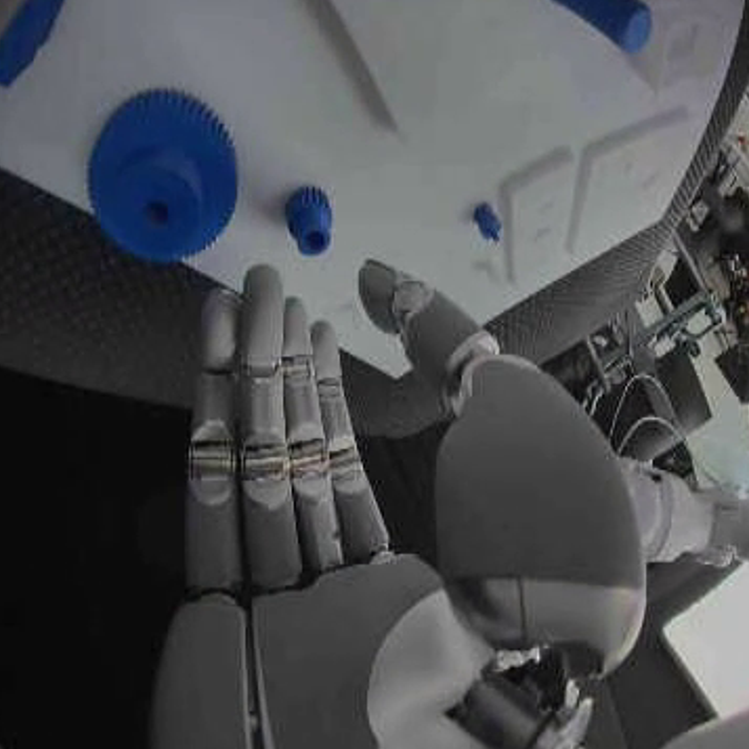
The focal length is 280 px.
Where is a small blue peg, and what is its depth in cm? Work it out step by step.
Pixel: (309, 217)
Edges: (308, 187), (308, 254)
Apparent size = 254 - 187 = 67 px
Actual size ≈ 2.5 cm
Depth = focal length × actual size / apparent size = 280 × 2.5 / 67 = 10.4 cm
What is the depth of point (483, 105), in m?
0.101
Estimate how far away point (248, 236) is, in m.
0.122
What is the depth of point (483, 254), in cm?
20.3
